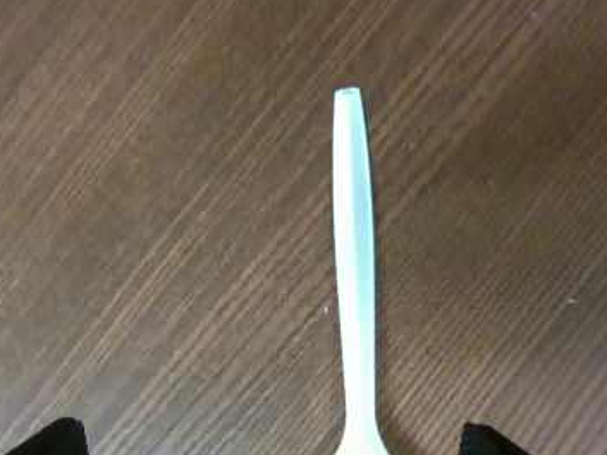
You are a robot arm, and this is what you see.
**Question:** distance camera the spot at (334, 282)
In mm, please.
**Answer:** 168

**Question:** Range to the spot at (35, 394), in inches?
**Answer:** 7.3

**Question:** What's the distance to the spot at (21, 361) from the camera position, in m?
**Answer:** 0.188

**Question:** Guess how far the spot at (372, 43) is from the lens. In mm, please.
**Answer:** 179

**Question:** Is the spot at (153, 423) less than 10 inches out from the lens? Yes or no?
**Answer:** yes

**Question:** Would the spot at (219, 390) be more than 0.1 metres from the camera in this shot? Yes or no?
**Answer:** yes

